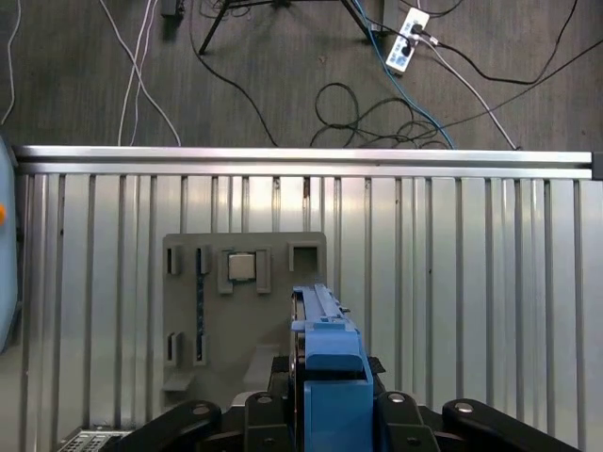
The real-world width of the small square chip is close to 3.2 cm.
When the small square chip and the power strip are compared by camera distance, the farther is the power strip.
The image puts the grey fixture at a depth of 47.0 cm.
